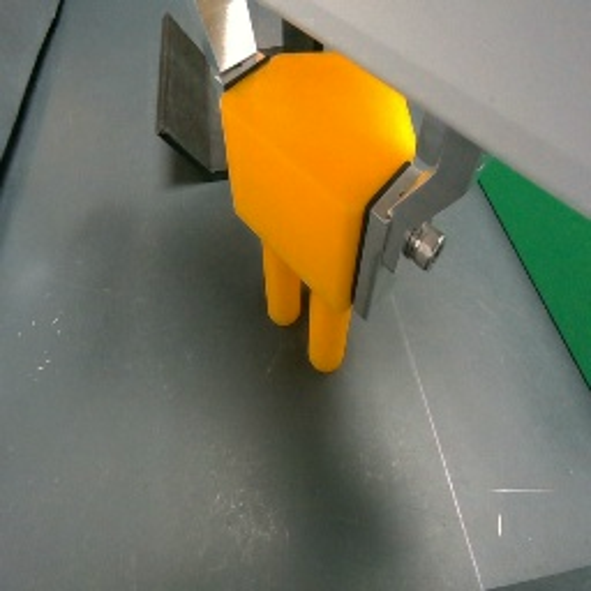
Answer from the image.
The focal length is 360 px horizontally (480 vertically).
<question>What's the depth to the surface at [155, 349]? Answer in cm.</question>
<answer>19.6</answer>
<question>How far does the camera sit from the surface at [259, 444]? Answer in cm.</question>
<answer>17.3</answer>
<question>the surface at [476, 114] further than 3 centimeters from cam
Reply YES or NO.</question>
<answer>YES.</answer>
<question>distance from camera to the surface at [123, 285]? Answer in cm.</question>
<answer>21.6</answer>
